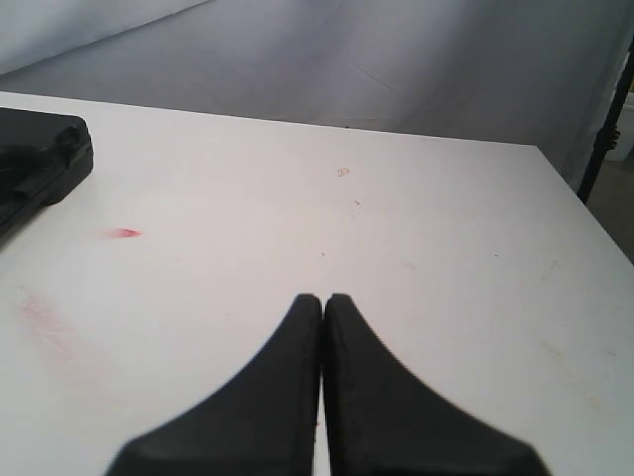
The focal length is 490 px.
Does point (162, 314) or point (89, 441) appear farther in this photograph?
point (162, 314)

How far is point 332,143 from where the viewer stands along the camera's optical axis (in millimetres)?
640

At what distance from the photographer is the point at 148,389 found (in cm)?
30.8

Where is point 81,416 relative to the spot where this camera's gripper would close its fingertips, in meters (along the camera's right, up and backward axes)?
(-0.139, -0.082, -0.169)

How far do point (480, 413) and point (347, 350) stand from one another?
0.898 ft

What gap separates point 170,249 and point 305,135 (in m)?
0.29

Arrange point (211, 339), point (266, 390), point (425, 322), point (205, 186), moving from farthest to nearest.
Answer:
point (205, 186), point (425, 322), point (211, 339), point (266, 390)

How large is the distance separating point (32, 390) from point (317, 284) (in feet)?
0.69

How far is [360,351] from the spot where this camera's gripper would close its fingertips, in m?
0.04

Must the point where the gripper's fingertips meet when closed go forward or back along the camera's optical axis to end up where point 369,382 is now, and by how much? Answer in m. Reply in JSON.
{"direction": "back", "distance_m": 0.044}

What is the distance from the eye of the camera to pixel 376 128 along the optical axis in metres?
1.00

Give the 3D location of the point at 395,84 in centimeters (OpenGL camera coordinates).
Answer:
(15.6, 26.3, -96.0)

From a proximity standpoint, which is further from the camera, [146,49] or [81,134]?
[146,49]

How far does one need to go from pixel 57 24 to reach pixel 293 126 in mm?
527

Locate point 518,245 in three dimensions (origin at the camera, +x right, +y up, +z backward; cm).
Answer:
(20.1, -2.6, -48.9)

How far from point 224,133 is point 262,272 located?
0.27 meters

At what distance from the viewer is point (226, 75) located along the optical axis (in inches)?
37.12

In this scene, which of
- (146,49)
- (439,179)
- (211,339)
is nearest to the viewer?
(211,339)

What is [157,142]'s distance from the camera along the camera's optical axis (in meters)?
0.58

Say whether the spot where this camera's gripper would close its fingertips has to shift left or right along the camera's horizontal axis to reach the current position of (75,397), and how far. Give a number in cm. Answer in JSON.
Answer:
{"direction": "left", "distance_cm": 14.7}

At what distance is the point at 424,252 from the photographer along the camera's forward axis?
46.1 cm

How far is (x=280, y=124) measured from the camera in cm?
67.1

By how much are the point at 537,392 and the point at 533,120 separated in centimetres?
78.4

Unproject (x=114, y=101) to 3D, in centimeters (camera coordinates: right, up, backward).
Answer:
(-39.5, 22.9, -96.2)

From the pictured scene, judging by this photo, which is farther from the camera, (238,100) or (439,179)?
(238,100)

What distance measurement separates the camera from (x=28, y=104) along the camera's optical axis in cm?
63.5

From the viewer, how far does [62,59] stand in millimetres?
918
